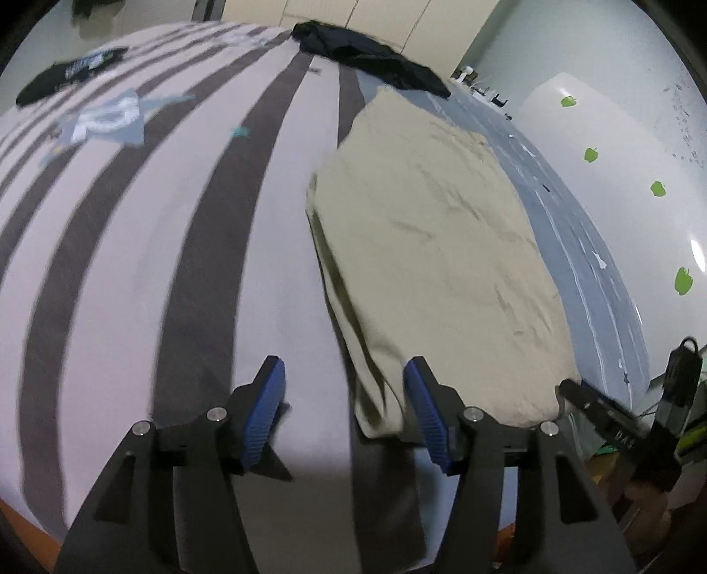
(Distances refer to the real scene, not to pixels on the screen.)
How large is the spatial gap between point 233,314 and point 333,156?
0.538 feet

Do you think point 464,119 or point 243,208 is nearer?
point 243,208

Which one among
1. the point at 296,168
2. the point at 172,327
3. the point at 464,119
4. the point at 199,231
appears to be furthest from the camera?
the point at 464,119

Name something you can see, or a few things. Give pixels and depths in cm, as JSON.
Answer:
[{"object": "striped white-and-grey cover", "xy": [132, 264], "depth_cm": 11.8}, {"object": "beige garment", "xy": [442, 247], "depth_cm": 19.4}]

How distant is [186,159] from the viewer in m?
0.169

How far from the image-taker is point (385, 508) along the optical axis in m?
0.104

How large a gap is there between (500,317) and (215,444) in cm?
19.3

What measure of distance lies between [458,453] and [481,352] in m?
0.107

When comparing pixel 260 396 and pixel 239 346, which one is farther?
pixel 239 346

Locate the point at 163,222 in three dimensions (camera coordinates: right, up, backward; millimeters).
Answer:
(-115, 42, -138)

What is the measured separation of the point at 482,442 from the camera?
62mm

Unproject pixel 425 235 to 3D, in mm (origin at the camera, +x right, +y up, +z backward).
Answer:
(59, 40, -195)

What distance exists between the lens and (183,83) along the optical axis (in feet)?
0.767

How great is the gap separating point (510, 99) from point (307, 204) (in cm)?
181.0

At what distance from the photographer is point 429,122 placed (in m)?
0.340

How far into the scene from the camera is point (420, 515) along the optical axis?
10.6 cm

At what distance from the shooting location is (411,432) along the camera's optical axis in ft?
0.381

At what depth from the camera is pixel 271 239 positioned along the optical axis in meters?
0.161
